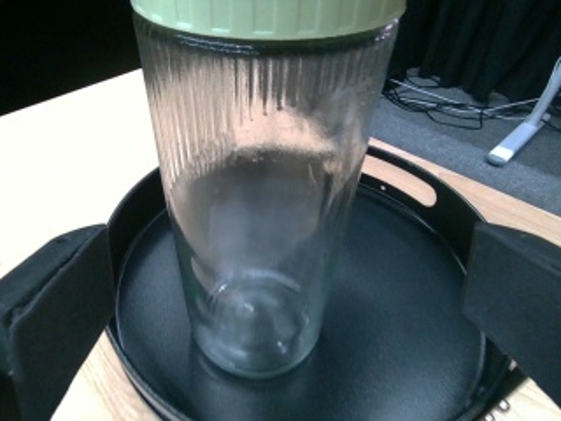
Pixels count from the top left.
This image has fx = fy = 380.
Give a pixel on the jar, and its distance along the optical axis in centimeters.
(265, 211), 14 centimeters
distance point (470, 78) and point (160, 183)
A rough figure will do.
210 centimeters
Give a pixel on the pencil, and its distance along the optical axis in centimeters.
I can't find the pencil in this picture.
